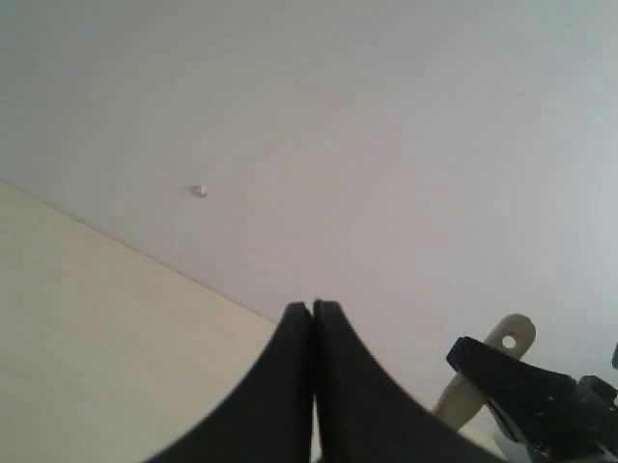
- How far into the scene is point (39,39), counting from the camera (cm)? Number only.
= 50.8
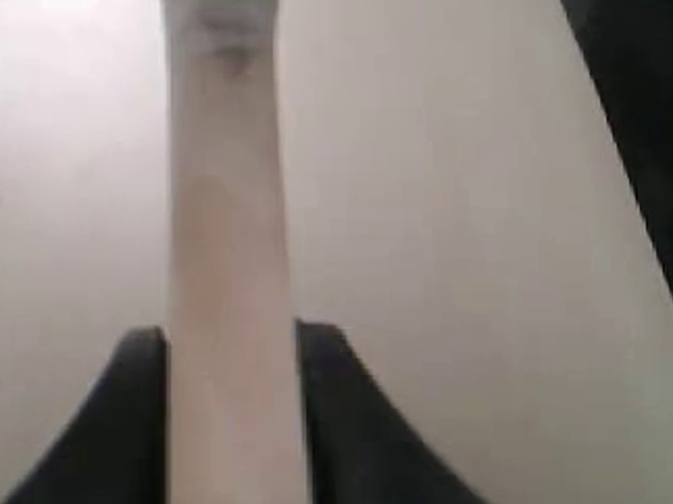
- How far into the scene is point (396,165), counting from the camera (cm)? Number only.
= 34.9
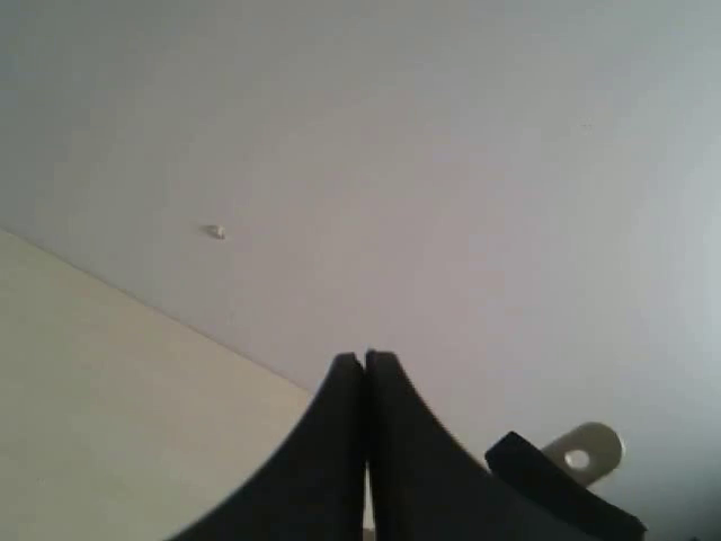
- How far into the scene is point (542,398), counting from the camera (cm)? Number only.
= 85.0
